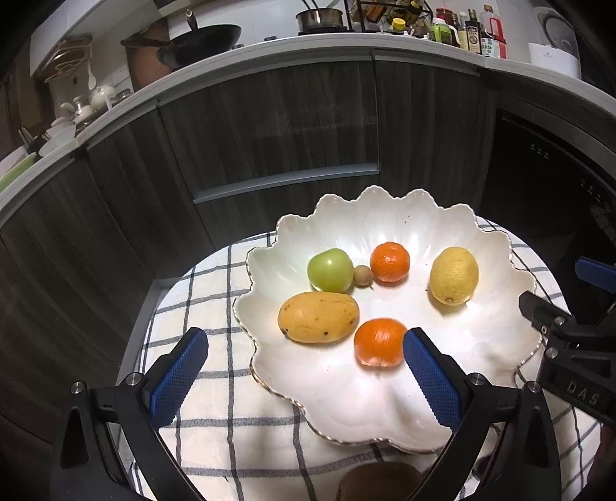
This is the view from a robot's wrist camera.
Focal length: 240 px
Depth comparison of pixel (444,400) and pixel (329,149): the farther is pixel (329,149).
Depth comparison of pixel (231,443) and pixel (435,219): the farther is pixel (435,219).
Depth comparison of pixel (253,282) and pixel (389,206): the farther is pixel (389,206).
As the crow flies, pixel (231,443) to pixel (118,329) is eight hundred twenty-one millimetres.
